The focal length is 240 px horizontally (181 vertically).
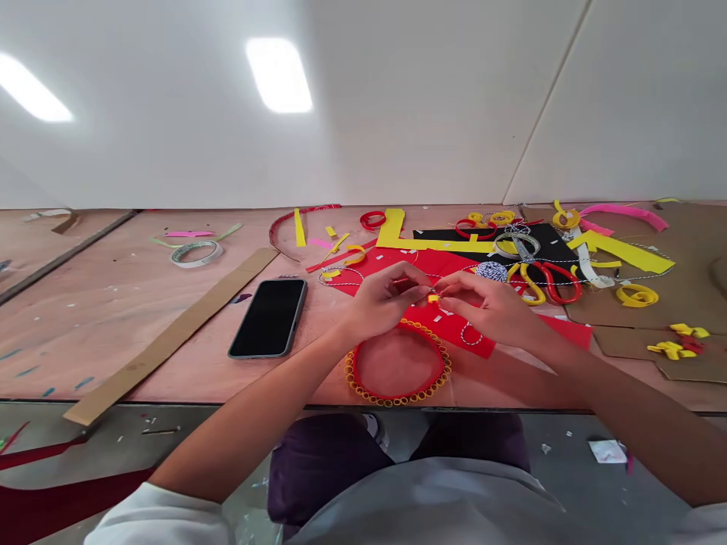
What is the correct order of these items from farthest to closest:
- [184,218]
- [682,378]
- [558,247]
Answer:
1. [184,218]
2. [558,247]
3. [682,378]

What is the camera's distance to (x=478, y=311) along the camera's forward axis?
0.237m

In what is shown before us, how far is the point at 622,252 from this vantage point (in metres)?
0.403

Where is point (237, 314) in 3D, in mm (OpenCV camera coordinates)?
(-203, 91, 422)

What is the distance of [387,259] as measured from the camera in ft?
1.550

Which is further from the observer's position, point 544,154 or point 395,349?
point 544,154

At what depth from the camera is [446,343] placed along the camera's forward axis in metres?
0.325

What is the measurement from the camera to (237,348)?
35.4 centimetres

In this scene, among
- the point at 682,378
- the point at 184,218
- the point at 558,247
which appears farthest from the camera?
the point at 184,218

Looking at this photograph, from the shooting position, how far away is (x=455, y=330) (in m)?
0.341

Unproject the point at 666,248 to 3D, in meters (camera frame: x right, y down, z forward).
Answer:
(0.608, -0.065, 0.409)

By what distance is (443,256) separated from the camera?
0.461 meters

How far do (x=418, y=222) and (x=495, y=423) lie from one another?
0.552m

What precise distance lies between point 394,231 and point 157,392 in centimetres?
50.6

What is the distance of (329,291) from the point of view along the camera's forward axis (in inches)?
16.99

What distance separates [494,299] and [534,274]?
22.3 centimetres

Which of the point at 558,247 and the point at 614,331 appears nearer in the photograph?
the point at 614,331

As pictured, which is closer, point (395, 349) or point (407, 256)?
point (395, 349)

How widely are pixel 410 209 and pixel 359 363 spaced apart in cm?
48.2

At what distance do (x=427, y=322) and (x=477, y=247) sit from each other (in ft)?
0.799

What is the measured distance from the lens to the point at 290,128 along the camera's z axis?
1.575 feet

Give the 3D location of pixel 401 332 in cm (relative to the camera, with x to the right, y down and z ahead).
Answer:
(6.0, 11.9, 35.4)

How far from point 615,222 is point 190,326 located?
0.890 meters
